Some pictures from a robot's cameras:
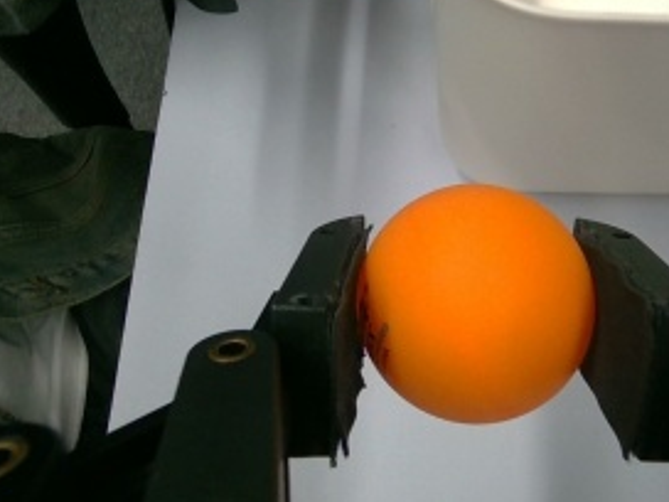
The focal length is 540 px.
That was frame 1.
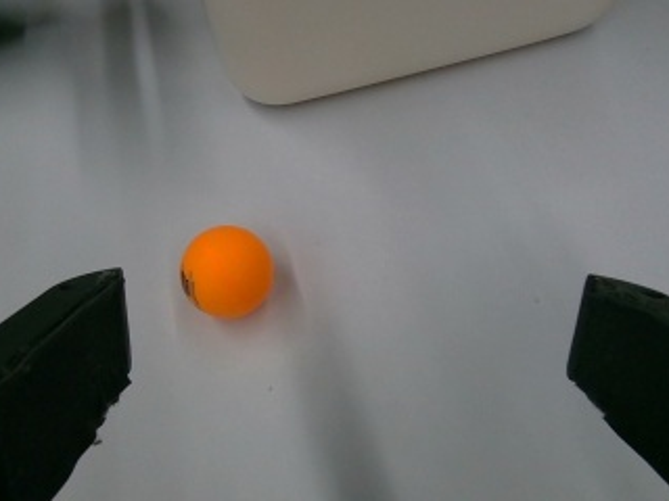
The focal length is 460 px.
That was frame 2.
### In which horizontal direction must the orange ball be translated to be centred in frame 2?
right

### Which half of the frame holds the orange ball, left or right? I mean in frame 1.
right

